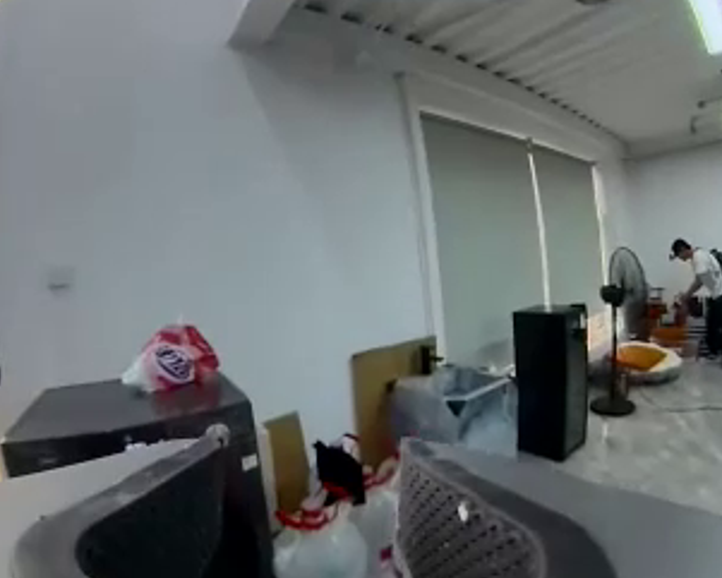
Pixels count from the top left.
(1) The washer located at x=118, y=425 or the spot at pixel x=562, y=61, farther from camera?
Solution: the spot at pixel x=562, y=61
